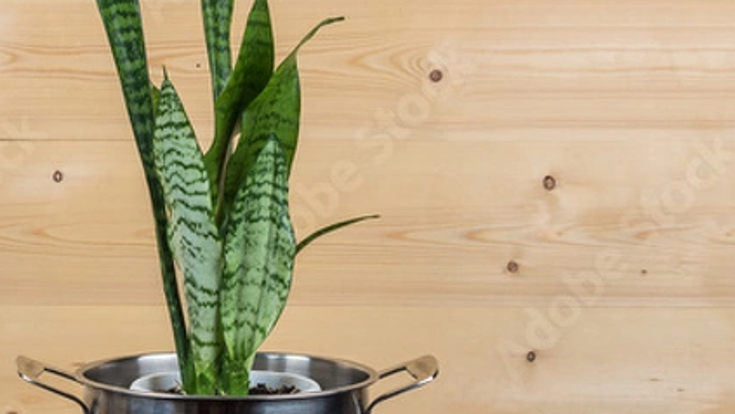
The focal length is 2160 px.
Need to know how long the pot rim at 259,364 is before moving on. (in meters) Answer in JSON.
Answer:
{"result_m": 0.22}
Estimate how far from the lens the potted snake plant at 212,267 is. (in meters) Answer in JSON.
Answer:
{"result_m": 1.53}
